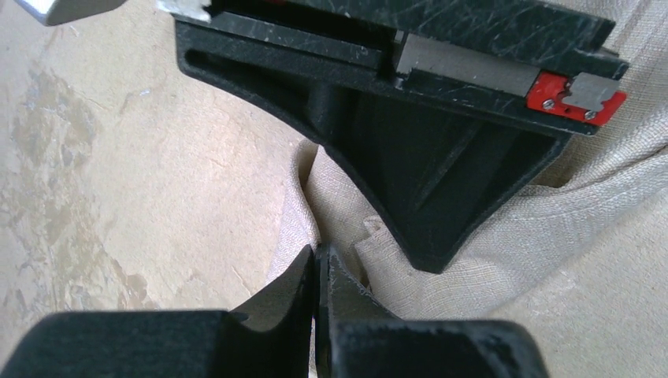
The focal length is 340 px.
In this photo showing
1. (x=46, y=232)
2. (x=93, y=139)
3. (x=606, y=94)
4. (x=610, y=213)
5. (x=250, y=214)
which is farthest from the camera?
(x=46, y=232)

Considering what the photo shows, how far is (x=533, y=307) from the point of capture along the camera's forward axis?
0.475ft

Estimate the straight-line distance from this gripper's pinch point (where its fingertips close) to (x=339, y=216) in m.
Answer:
0.02

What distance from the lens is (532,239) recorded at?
123 millimetres

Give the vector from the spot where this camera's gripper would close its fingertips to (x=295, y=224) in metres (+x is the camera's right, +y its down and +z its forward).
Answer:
(-0.013, -0.009, 0.013)

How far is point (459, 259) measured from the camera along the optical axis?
0.14m

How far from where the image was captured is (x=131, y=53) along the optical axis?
207mm

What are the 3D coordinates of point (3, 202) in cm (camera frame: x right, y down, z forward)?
(-27.1, 0.9, 27.1)

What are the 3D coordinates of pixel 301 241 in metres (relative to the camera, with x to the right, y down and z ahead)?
(-0.018, 0.023, 0.159)

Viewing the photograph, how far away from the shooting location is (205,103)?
192 mm

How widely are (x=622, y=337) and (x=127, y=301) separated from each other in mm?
281

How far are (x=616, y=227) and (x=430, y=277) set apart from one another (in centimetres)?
7.4

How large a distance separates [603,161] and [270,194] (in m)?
0.14

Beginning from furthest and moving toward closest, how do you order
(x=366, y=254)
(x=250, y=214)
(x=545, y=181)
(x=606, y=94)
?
(x=250, y=214) > (x=366, y=254) > (x=545, y=181) > (x=606, y=94)

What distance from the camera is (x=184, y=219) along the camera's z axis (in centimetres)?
20.7

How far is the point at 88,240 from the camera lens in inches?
9.49

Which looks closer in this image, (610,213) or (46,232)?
(610,213)

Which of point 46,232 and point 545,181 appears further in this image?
point 46,232

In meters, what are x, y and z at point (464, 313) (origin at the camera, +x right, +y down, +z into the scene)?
(0.055, 0.053, 0.147)

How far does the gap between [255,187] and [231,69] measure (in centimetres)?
11.0

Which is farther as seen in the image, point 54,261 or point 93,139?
point 54,261

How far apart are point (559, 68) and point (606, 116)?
1.9 centimetres

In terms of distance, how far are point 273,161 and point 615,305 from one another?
16.5 cm

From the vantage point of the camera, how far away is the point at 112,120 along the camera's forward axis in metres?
0.22

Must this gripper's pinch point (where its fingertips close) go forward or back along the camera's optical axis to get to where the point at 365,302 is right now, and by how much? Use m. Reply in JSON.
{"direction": "back", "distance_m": 0.062}

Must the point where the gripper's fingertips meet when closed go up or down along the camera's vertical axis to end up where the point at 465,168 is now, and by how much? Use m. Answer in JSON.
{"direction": "up", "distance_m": 0.032}

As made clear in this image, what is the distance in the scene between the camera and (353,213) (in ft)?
0.51
